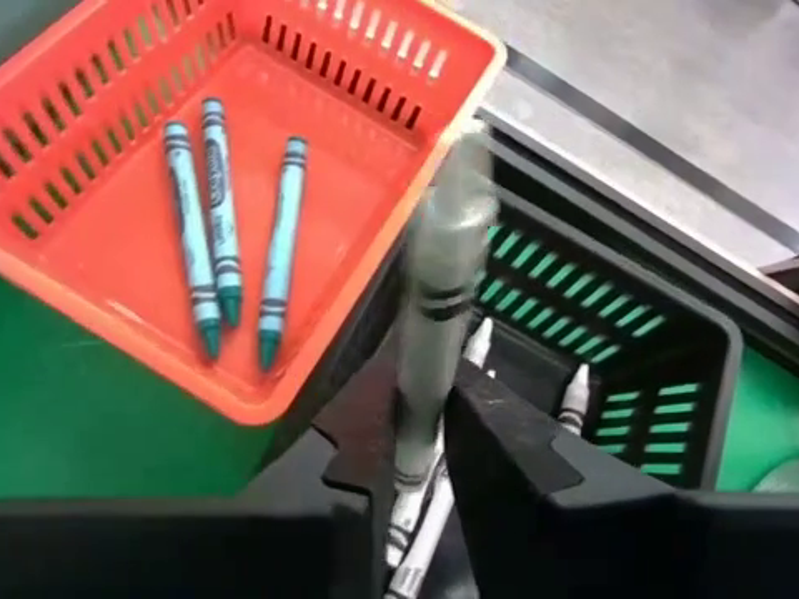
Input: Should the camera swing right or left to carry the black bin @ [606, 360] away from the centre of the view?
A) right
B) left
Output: B
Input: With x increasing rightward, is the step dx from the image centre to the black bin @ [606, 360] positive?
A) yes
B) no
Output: A
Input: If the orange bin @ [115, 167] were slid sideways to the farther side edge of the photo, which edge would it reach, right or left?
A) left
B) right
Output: B
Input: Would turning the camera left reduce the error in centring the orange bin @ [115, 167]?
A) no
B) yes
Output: B
